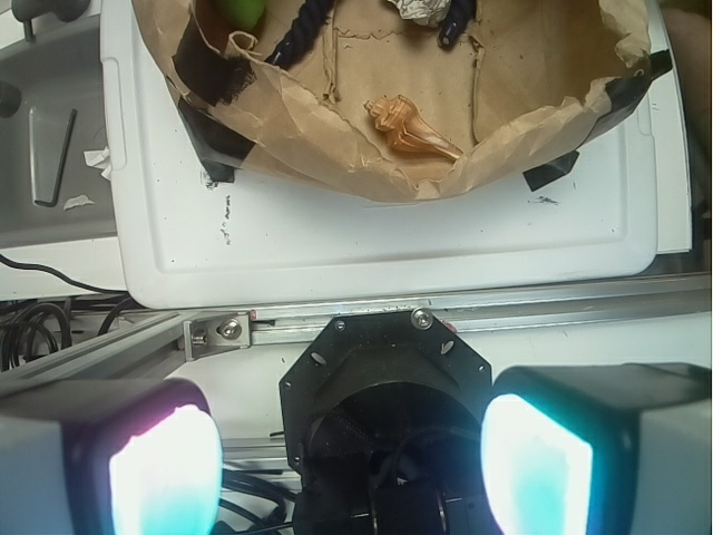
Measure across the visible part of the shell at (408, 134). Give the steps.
Physical span ≈ 2.8 cm
Edge pixels: (394, 149), (423, 120)
Apparent span = √((423 - 394)² + (149 - 120)²) = 41 px
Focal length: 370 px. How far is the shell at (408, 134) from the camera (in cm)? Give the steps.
Depth = focal length · physical span / apparent span = 370 · 2.8 / 41 = 25.3 cm
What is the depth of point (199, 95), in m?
0.153
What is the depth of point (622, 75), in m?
0.143
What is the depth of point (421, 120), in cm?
25.0
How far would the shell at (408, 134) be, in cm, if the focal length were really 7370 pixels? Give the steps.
Depth = focal length · physical span / apparent span = 7370 · 2.8 / 41 = 503.3 cm
